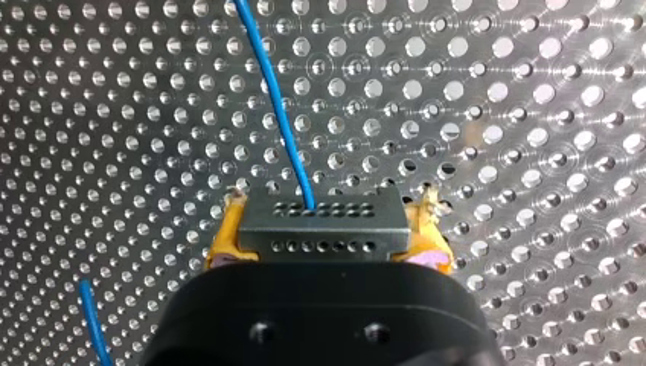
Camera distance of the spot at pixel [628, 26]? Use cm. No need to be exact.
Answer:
Estimated at 19 cm.
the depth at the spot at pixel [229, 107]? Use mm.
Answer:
I'd say 265 mm.
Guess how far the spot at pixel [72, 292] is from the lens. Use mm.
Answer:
355 mm or so.
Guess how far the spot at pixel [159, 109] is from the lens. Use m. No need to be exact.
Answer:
About 0.28 m from the camera.
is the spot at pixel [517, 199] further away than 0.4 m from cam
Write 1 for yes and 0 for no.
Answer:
0
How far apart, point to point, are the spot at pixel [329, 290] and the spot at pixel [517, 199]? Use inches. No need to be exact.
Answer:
Estimated: 7 in.
